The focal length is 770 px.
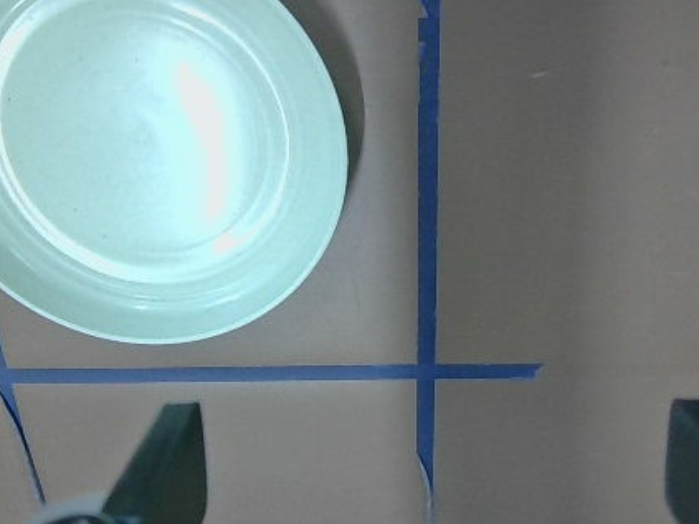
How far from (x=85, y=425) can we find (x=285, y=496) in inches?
4.87

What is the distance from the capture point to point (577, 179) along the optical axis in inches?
14.57

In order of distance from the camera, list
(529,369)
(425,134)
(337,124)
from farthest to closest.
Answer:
(529,369), (425,134), (337,124)

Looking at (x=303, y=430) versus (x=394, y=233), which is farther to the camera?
(x=303, y=430)

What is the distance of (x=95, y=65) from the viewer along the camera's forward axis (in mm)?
352

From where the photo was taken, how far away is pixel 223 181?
1.225ft

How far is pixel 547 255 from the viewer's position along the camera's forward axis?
1.277 ft

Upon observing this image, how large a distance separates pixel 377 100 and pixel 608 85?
0.107 metres

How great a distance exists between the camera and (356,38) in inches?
13.60

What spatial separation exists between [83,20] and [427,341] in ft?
0.757

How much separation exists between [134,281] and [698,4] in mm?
297

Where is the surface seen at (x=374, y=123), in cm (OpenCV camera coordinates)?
(1.2, -6.6, 36.3)

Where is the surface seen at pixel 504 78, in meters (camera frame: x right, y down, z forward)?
(0.071, -0.084, 0.350)

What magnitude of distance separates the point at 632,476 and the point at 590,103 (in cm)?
23.0

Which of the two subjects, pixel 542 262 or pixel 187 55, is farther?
pixel 542 262

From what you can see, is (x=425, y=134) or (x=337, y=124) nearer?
(x=337, y=124)

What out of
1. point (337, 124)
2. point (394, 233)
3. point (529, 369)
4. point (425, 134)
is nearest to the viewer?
point (337, 124)

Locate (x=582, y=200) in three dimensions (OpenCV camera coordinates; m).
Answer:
(0.114, -0.030, 0.375)

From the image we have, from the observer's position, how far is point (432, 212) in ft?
1.253

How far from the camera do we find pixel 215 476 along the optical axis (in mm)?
467

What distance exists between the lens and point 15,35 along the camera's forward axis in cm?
34.5

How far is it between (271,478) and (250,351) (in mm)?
90

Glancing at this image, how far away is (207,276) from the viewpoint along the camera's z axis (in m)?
0.392
